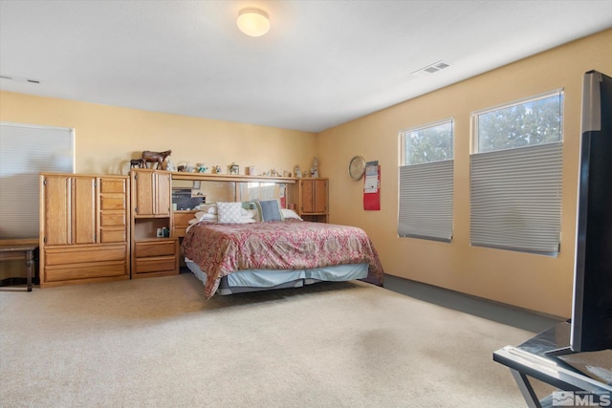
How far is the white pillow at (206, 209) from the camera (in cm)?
509.0
